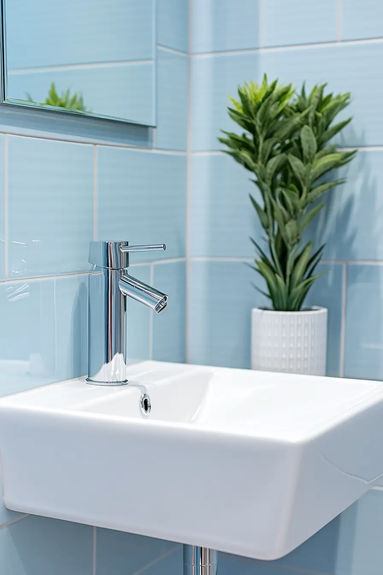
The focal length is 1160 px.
A string stretched from the white ceramic planter at (289, 341) to the potted plant at (287, 211) would measure 17 centimetres.
The potted plant at (287, 211) sits 150 centimetres from the camera.
The straight-line distance between the chrome faucet at (113, 308) and the spot at (277, 407) is 23 centimetres.
In camera coordinates, the spot at (277, 407) has a depth of 138 centimetres.
Going straight from the spot at (56, 257) to the spot at (17, 89) covers 20 centimetres.
